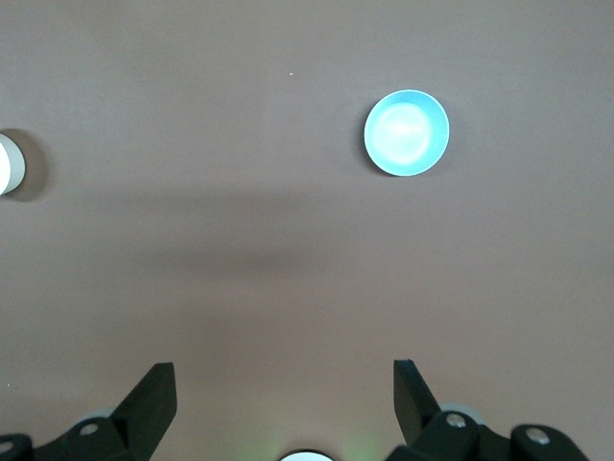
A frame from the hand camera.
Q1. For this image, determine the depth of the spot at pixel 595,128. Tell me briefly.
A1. Estimated at 55.0 centimeters.

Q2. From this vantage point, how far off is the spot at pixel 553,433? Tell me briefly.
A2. 9.4 centimeters or so.

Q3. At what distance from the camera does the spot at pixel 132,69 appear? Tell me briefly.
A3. Around 57.0 centimeters.

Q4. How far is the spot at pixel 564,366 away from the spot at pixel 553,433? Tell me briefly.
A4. Estimated: 69.0 centimeters.

